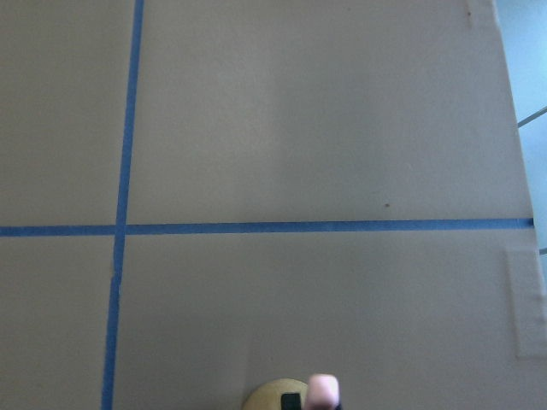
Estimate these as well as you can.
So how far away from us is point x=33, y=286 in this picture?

37.1 cm

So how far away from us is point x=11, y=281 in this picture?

37.2 cm

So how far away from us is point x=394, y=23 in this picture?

44.1 cm

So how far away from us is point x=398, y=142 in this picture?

40.7 cm

